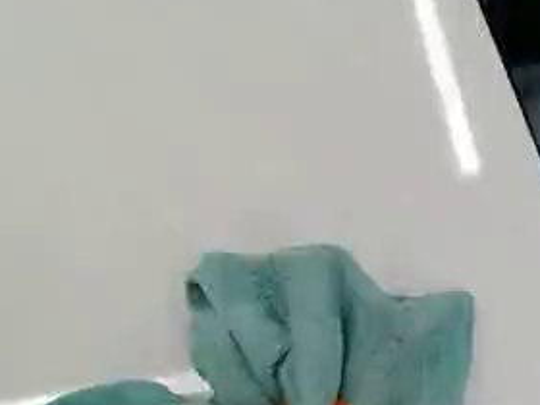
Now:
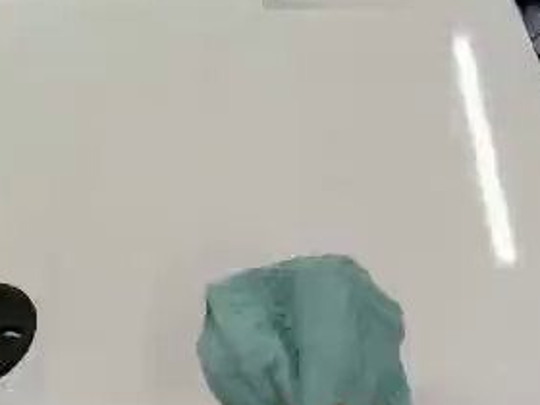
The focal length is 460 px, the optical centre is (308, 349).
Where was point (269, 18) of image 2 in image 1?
out of view
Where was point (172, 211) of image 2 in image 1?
out of view
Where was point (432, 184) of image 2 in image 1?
[291, 208]
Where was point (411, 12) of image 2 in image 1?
out of view
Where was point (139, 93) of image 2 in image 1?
out of view
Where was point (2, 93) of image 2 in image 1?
out of view
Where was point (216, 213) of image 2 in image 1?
out of view
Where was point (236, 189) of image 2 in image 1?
out of view
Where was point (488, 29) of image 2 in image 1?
out of view
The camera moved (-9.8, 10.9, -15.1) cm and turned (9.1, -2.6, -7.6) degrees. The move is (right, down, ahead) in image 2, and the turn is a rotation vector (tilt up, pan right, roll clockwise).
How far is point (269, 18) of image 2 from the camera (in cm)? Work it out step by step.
Same point in image 1: out of view, so can't triangulate
Estimated depth ≈ 48.5 cm
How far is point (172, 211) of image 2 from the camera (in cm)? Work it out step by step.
Same point in image 1: out of view, so can't triangulate
Estimated depth ≈ 38.4 cm
